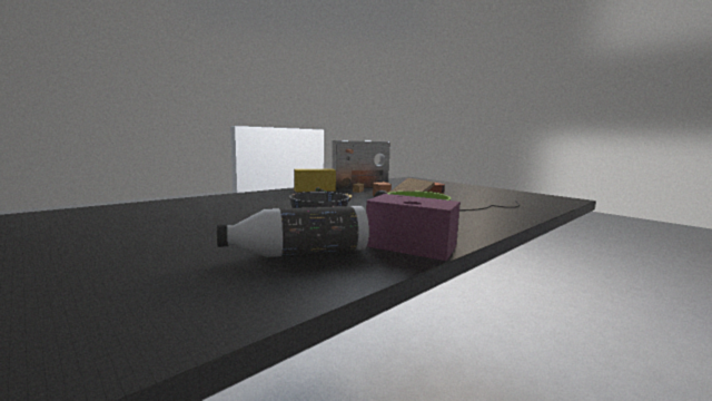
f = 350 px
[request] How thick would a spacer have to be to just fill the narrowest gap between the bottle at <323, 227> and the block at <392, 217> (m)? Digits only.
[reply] 0.011
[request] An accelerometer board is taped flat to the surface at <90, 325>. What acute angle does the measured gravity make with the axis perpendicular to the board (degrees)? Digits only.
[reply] 0
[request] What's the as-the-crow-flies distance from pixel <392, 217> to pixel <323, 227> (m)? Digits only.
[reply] 0.108
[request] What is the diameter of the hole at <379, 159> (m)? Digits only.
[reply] 0.042
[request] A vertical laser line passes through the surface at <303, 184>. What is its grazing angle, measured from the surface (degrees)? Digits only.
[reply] 0
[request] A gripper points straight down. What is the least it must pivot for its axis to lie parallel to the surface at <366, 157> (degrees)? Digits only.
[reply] 0
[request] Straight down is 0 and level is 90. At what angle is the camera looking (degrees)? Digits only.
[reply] 80
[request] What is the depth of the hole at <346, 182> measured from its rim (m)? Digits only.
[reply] 0.008
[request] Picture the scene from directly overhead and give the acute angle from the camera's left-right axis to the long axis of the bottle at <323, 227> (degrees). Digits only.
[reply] 18
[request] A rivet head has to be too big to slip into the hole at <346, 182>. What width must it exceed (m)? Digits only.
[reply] 0.031
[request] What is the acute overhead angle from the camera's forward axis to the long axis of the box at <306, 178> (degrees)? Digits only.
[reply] 72
